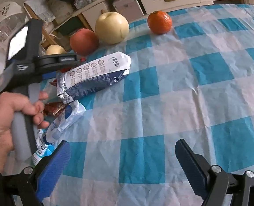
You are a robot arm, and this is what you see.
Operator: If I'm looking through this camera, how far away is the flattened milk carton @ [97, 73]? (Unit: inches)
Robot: 8.6 inches
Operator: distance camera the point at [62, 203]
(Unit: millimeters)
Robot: 147 millimeters
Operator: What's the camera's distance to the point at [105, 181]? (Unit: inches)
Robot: 5.8 inches
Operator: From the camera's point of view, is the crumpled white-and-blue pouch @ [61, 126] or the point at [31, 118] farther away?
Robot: The crumpled white-and-blue pouch @ [61, 126]
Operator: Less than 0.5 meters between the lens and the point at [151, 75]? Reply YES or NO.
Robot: YES
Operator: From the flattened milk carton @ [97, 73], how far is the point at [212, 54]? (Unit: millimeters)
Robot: 191 millimeters
